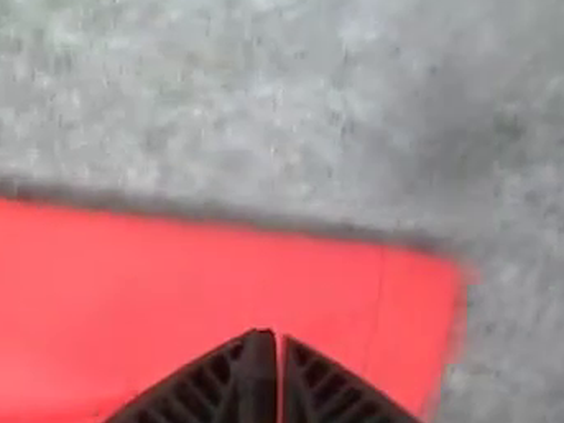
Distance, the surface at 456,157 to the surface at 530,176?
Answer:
Between the surface at 456,157 and the surface at 530,176, the distance is 0.7 inches.
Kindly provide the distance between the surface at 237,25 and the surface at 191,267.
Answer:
A straight line from the surface at 237,25 to the surface at 191,267 would be 2.3 inches long.
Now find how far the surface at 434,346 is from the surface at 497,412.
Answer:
A string stretched from the surface at 497,412 to the surface at 434,346 would measure 1.0 inches.
